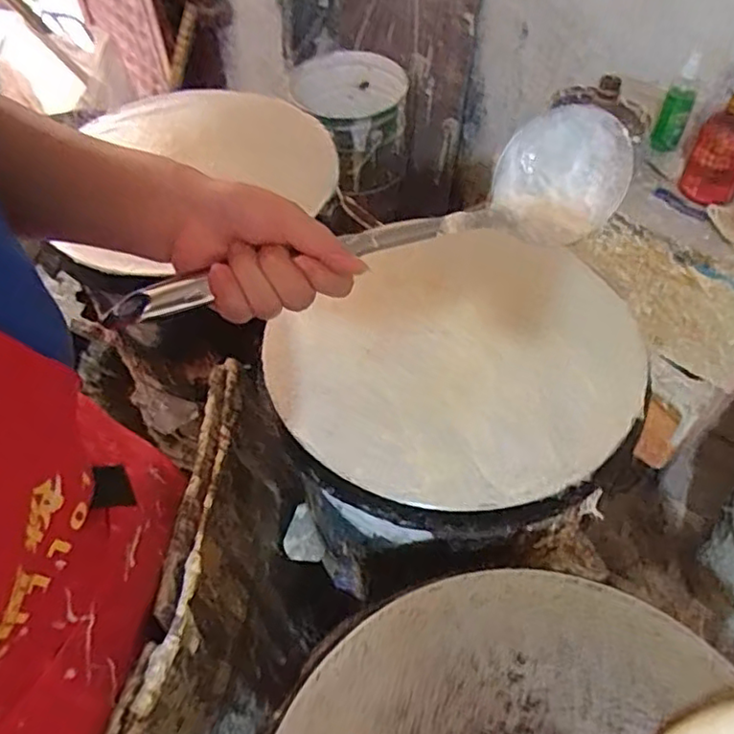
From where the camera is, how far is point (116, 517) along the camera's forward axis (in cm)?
47.6

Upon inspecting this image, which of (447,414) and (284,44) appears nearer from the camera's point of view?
(447,414)

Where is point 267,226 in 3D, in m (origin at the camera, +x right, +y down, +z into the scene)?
(-0.057, -0.081, 0.371)

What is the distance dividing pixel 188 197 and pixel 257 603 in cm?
55.6

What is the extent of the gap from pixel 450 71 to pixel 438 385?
1.35 meters

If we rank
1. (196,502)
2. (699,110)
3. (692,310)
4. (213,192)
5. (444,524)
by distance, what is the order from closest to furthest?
(213,192), (444,524), (196,502), (692,310), (699,110)

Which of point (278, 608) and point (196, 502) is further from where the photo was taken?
point (278, 608)

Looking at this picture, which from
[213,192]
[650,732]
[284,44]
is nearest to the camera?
[213,192]

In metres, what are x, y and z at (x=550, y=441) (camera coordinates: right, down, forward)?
(0.168, 0.068, 0.573)

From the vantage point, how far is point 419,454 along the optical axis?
22.36 inches

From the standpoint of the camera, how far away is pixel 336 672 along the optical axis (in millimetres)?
458

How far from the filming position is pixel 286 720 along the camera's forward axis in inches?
17.41

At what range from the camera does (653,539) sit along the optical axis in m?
1.40

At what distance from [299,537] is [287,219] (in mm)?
571

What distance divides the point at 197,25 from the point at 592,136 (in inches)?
71.43

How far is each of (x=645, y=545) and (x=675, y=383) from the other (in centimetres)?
67.6

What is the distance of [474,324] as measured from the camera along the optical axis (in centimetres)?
65.0

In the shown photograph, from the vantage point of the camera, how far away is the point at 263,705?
32.15 inches

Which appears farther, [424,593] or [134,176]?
[424,593]

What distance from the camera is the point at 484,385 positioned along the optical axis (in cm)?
60.9

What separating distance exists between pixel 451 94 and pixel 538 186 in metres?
1.43

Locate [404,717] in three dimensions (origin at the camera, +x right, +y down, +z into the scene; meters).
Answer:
(0.026, 0.240, 0.436)

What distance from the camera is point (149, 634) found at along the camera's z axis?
0.57m
